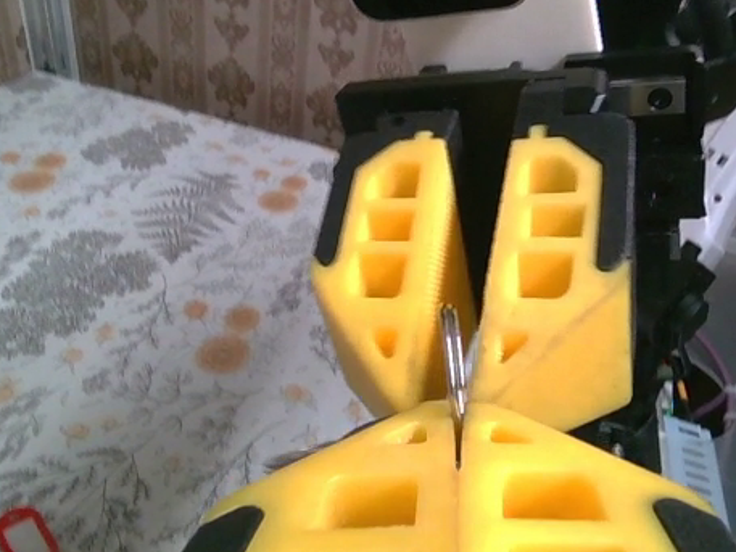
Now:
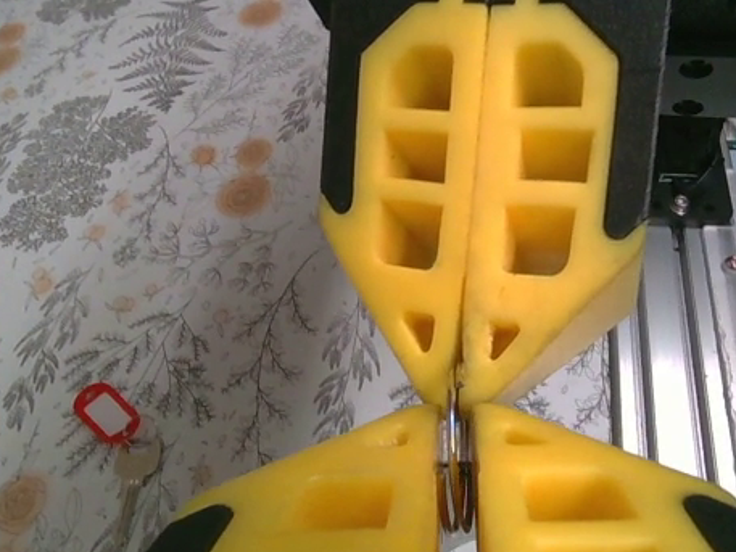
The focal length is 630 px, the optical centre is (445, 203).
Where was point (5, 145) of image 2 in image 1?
[13, 255]
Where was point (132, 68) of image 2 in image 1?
[152, 218]
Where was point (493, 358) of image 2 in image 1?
moved
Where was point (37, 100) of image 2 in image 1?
[56, 223]
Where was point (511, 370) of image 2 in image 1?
moved
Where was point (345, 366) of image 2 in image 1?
hidden
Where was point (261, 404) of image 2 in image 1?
out of view
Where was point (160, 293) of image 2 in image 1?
[117, 429]
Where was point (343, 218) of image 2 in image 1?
moved
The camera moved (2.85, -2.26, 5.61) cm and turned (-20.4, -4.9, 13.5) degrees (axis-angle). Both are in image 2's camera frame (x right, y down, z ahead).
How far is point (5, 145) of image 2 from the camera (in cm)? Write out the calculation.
Same point in image 1: (13, 255)
Lens distortion: small
Without the rotation = (13, 255) rotated by (20.4, 4.9, -13.5) degrees = (82, 123)
Parallax in x = 82 - 5 = 77 px
Pixels from centre = 82 - 445 = -363 px
Depth = (focal length * move right - pixels from centre * move ahead) / parallax = (630 * 2.85 - (-363) * 5.61) / 77 = (1795.5 - (-2036.43)) / 77 = 3831.93 / 77 = 49.8 cm
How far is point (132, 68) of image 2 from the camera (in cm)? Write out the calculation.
Same point in image 1: (152, 218)
Lens distortion: small
Without the rotation = (152, 218) rotated by (20.4, 4.9, -13.5) degrees = (191, 56)
Parallax in x = 191 - 132 = 59 px
Pixels from centre = 191 - 445 = -254 px
Depth = (focal length * move right - pixels from centre * move ahead) / parallax = (630 * 2.85 - (-254) * 5.61) / 59 = (1795.5 - (-1424.94)) / 59 = 3220.44 / 59 = 54.6 cm
